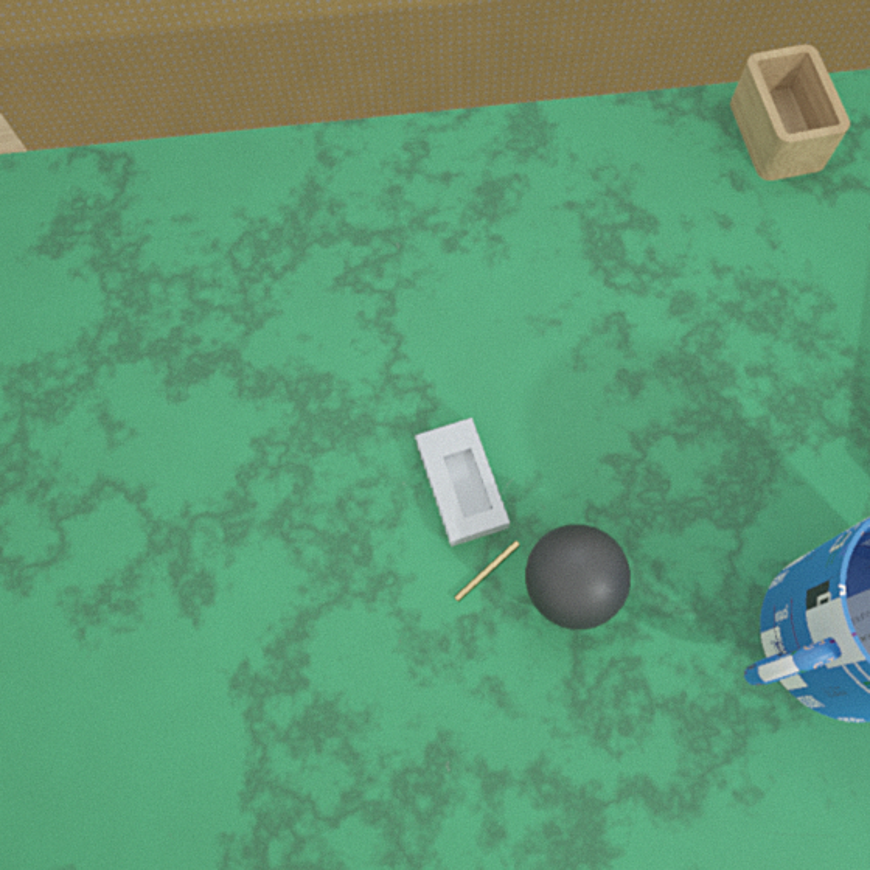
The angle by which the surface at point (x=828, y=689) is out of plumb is 0°.
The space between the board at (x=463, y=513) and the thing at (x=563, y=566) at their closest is 0.9 in.
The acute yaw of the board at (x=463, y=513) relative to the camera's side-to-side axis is 72°.
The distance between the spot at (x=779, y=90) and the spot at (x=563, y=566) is 15.1 in.
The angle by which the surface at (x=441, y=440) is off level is 0°.
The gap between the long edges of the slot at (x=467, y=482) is 0.7 in.
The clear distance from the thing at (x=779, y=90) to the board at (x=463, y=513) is 10.4 in.
